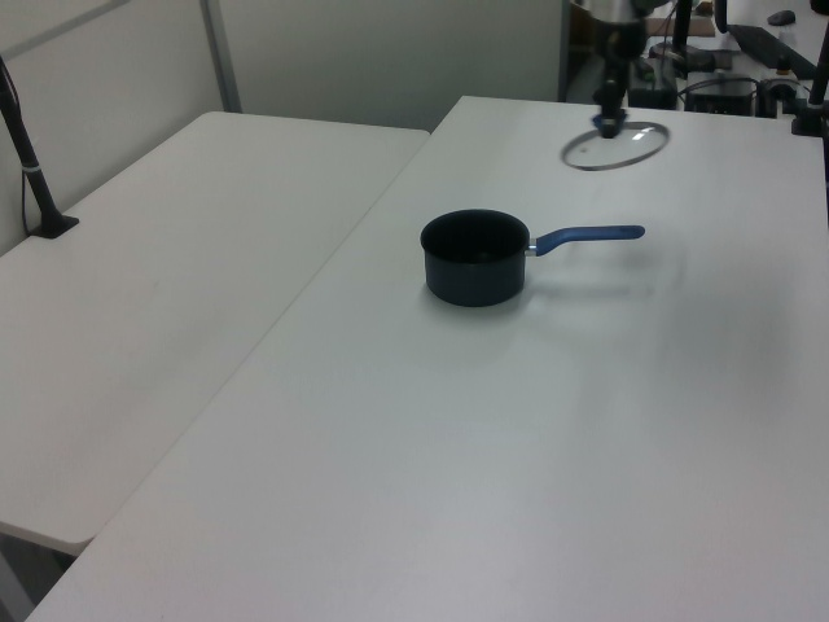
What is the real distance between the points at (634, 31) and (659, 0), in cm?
14.6
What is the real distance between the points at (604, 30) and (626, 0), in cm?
5.4
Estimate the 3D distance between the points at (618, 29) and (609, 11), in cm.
6.2
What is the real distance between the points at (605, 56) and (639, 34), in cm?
5.4
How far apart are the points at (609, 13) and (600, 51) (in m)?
0.060
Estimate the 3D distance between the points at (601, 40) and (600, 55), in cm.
2.1
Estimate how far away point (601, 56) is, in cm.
115.6
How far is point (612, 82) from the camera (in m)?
1.143
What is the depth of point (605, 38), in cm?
113.7
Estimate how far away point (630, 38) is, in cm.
112.7
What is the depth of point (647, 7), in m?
1.001
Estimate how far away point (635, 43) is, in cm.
113.4
